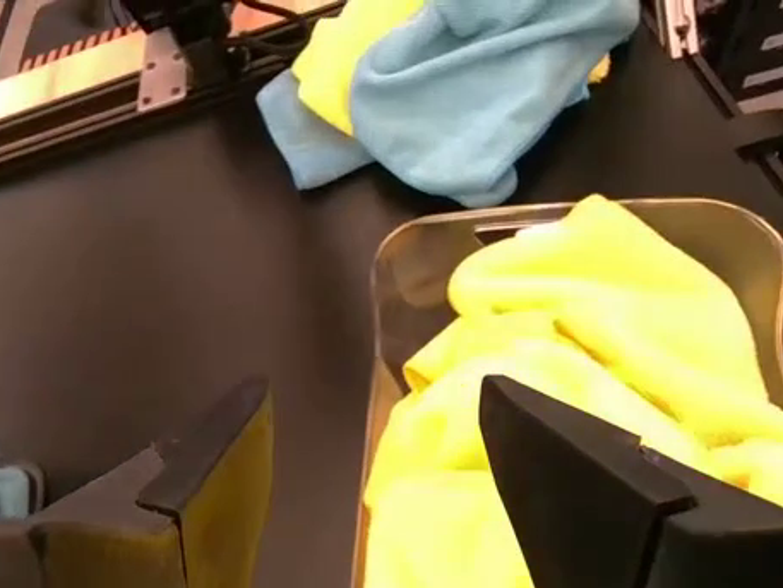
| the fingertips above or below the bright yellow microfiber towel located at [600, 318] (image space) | below |
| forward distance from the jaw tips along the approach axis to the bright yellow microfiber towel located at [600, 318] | 11 cm |
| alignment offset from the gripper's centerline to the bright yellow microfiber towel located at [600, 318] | 10 cm to the right, then 2 cm down |
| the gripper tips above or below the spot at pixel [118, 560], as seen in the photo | above |
